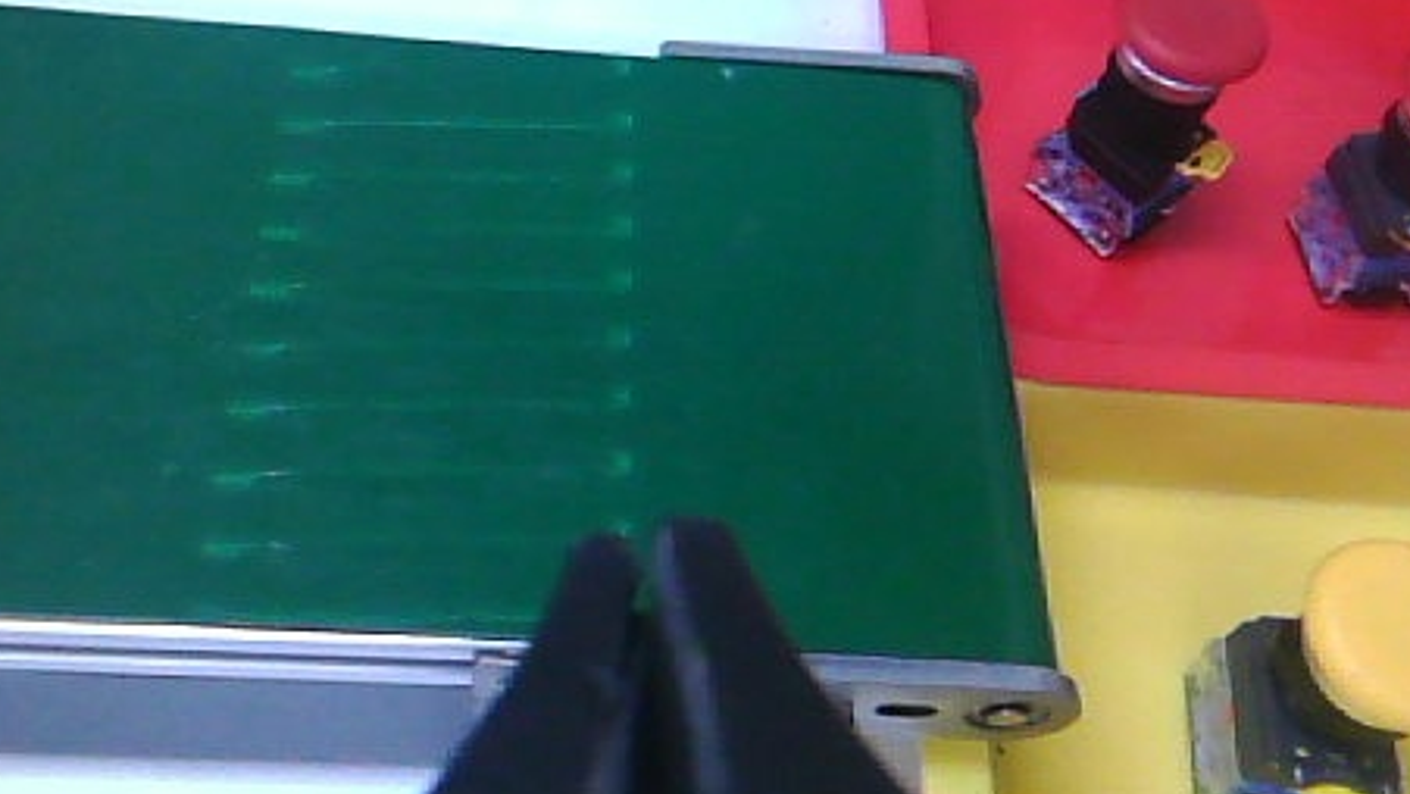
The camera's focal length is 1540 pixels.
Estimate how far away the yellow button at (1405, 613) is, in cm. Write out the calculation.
Actual size ≈ 3.6 cm
Endpoints: (1405, 545), (1405, 733)
Size in the image = 733 - 545 = 188 px
Depth = focal length · actual size / size in the image = 1540 · 3.6 / 188 = 29.5 cm
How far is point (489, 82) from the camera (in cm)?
36.0
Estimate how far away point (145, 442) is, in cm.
29.8
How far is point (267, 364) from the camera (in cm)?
31.1
